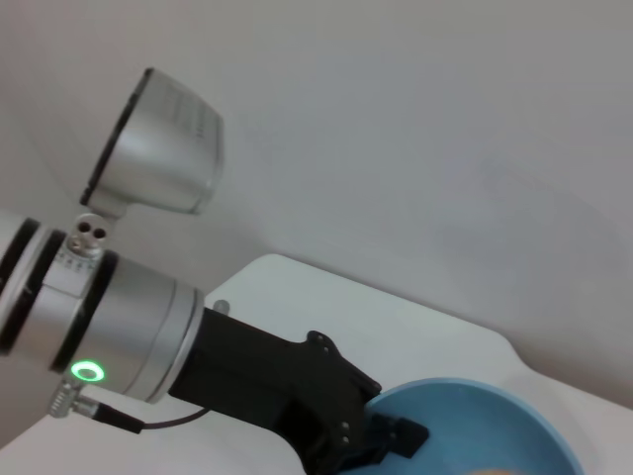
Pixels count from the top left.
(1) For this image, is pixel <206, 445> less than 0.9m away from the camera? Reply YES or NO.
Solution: YES
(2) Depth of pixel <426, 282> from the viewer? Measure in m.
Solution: 0.550m
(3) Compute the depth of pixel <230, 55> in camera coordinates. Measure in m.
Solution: 0.526m
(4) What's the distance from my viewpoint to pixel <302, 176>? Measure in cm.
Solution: 57.2cm
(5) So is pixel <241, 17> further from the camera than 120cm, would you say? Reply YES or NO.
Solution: NO
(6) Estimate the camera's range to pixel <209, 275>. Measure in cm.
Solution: 85.5cm
